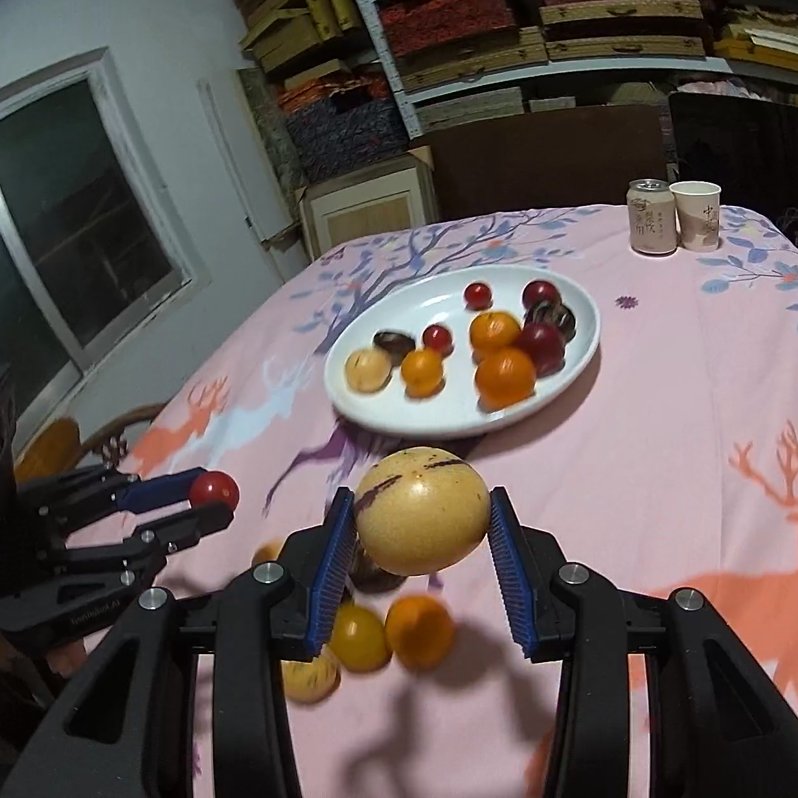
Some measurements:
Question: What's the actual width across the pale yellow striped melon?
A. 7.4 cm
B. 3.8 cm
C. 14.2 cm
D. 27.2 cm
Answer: B

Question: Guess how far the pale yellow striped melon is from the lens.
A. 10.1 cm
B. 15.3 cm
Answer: A

